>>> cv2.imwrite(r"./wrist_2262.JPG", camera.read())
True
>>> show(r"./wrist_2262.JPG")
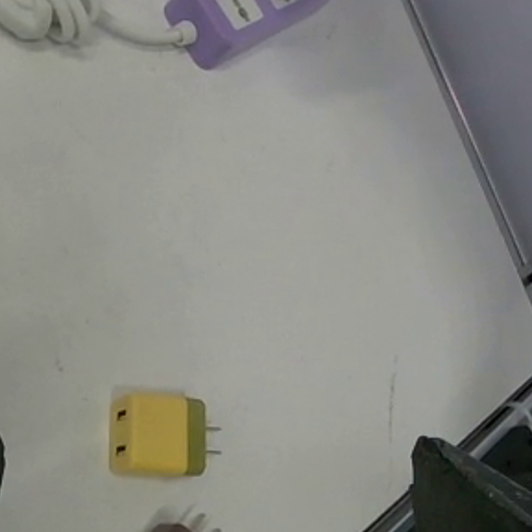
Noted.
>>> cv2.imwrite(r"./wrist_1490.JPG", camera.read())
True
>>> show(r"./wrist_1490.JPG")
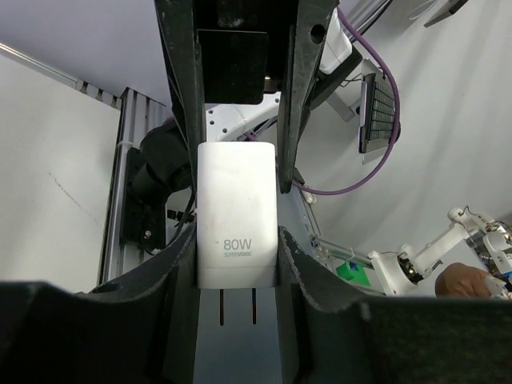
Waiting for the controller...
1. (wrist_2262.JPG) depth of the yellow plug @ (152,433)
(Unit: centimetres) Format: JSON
{"answer_cm": 36.9}
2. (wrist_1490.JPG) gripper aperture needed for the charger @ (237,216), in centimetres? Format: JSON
{"answer_cm": 3.1}
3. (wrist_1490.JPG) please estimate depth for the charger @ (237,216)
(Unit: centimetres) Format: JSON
{"answer_cm": 12.0}
